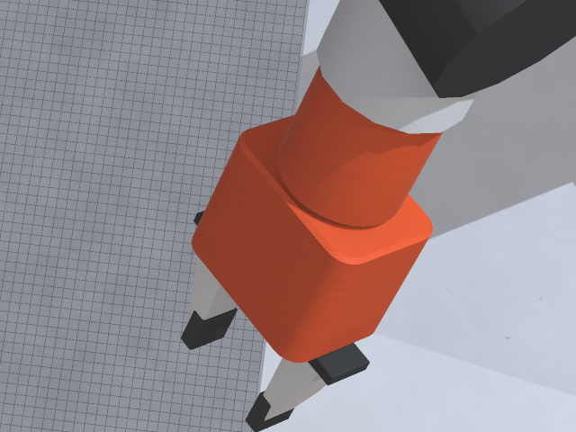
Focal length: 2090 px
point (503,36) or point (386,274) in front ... Point (503,36)
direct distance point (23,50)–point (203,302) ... 1346 millimetres
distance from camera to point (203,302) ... 885 millimetres
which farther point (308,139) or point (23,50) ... Point (23,50)
